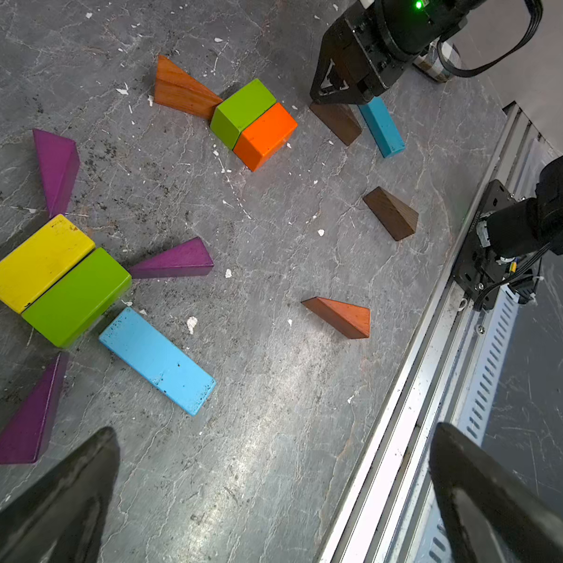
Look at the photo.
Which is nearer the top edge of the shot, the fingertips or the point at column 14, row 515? The fingertips.
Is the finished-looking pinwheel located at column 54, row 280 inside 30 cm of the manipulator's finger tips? Yes.
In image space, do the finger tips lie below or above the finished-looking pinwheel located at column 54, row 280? Below.
